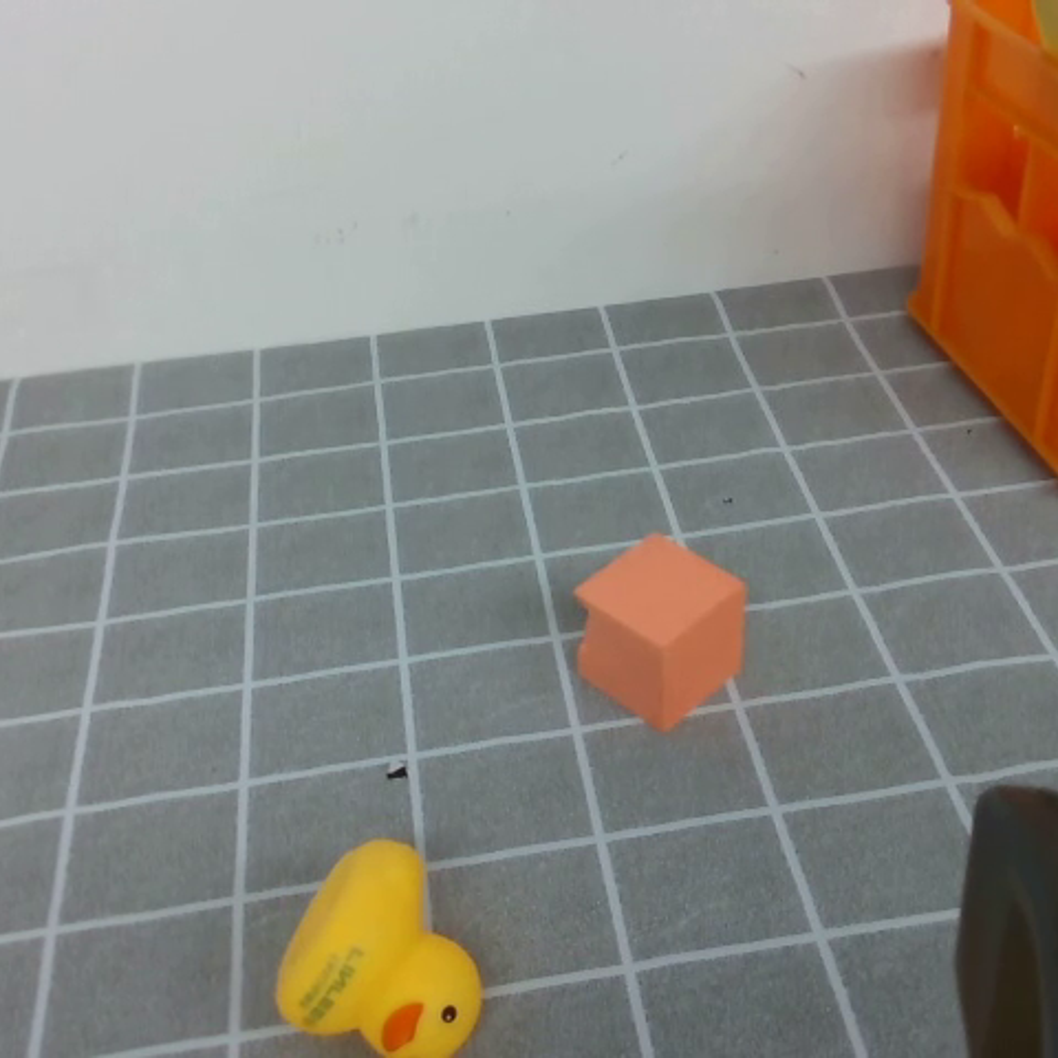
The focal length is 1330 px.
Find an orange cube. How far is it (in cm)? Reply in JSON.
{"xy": [662, 629], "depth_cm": 37.6}
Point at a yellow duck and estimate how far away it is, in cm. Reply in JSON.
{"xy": [375, 964], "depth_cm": 30.6}
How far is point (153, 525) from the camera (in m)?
0.490
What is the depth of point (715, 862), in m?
0.360
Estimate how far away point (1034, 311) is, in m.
0.459
